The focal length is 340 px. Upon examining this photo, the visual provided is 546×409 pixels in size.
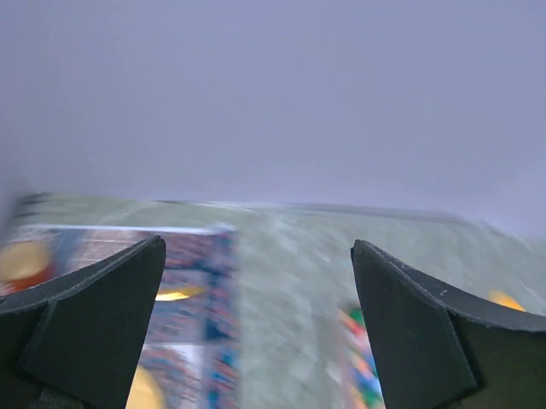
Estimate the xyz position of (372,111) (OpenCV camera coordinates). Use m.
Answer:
(0.156, -0.149, 0.517)

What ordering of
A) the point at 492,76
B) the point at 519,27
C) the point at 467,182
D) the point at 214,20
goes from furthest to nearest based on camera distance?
the point at 467,182
the point at 492,76
the point at 519,27
the point at 214,20

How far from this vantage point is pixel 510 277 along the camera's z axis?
2.056 feet

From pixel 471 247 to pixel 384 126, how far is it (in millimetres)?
329

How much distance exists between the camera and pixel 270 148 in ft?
1.841

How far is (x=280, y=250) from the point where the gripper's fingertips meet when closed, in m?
0.452

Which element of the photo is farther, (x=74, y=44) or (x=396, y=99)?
(x=396, y=99)

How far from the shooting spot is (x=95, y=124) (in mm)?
501

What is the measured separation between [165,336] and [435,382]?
1.495 feet

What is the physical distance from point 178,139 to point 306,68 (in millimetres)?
226

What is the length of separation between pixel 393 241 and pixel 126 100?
52.5 cm

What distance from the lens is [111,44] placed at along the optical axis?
41.8cm

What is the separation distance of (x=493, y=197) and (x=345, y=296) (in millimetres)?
398

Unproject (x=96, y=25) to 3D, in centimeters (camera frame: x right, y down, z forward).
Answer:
(-21.2, -22.0, 40.0)

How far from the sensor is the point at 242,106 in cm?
49.7

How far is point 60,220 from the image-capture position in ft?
1.890

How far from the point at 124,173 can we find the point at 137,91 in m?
0.166

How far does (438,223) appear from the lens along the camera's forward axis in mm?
697

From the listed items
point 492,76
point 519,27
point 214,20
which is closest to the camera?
point 214,20

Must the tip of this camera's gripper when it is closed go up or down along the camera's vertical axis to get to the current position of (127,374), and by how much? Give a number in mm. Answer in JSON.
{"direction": "down", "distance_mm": 39}

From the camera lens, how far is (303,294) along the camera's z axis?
543 mm

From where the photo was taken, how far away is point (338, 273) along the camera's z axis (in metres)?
0.580

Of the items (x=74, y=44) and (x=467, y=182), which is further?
(x=467, y=182)

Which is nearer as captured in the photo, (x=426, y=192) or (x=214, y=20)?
(x=214, y=20)

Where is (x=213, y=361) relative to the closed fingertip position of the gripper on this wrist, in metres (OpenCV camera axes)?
(-0.073, 0.192, 0.300)

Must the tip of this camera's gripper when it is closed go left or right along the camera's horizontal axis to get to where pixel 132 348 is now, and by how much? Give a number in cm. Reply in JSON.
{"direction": "left", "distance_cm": 4.3}

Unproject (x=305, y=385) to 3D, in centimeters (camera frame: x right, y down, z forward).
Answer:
(4.6, 24.3, 44.9)
